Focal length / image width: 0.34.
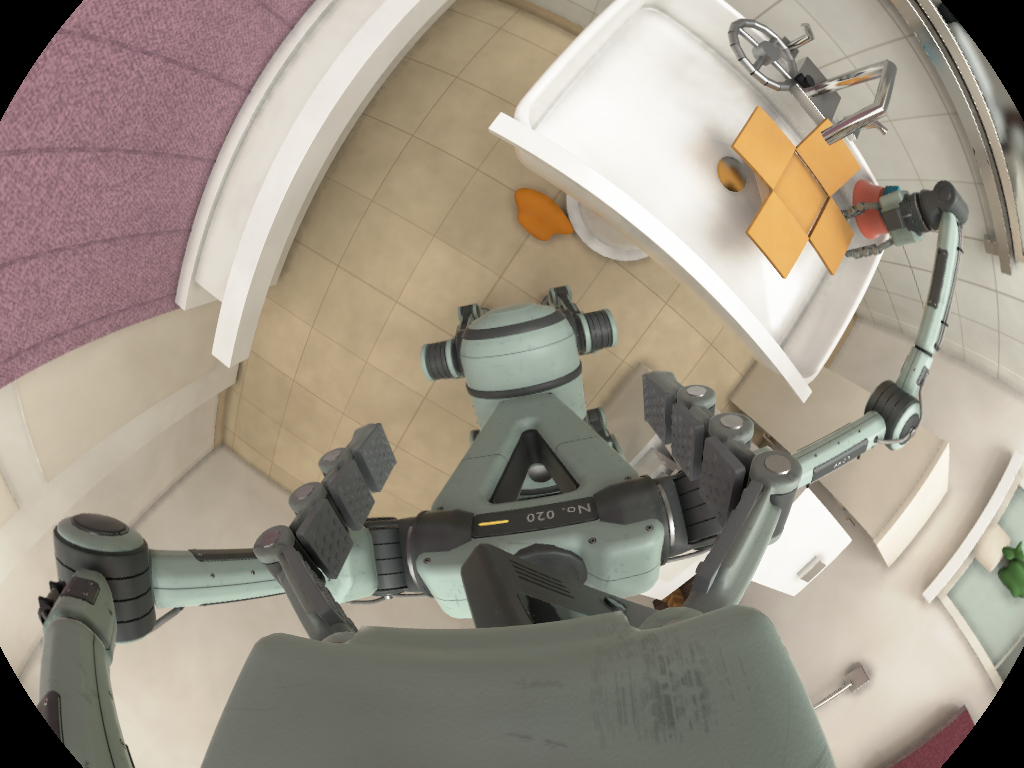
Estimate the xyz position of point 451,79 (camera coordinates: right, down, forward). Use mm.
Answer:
(-232, -1167, 954)

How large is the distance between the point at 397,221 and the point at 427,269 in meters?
0.228

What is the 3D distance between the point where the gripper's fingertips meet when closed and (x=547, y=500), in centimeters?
28.1

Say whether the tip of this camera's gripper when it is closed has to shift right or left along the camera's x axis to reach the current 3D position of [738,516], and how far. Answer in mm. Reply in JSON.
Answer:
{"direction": "right", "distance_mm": 49}

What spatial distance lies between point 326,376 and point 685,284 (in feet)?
4.755

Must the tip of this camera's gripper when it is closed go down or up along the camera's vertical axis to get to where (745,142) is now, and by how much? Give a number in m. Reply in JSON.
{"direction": "up", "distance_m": 0.374}

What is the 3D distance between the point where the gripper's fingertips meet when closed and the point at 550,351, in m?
0.539

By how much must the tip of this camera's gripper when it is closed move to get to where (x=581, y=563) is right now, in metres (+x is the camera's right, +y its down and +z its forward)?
(0.075, 0.177, 0.187)

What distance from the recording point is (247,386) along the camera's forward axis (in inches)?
56.71

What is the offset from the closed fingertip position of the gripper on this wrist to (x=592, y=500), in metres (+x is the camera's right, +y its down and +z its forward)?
(0.093, 0.118, 0.229)

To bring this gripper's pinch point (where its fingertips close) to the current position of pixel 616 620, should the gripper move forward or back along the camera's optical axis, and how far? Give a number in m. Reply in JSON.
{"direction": "back", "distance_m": 0.109}

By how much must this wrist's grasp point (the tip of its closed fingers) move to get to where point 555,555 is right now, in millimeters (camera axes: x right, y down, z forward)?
(45, 162, 180)

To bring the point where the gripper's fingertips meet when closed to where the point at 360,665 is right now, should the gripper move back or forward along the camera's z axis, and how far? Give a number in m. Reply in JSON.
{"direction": "back", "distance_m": 0.115}

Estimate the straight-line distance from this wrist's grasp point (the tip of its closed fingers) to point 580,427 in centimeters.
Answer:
40.8

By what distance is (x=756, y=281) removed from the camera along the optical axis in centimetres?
53.6

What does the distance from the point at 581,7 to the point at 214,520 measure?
273.4 cm

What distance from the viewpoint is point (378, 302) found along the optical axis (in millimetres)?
1296

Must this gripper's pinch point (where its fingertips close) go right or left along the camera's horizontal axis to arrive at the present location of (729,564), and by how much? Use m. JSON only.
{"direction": "right", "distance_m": 0.041}

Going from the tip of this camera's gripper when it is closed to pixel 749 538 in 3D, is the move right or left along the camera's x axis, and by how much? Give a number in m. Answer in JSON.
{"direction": "right", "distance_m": 0.050}

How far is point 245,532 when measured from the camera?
130.2cm
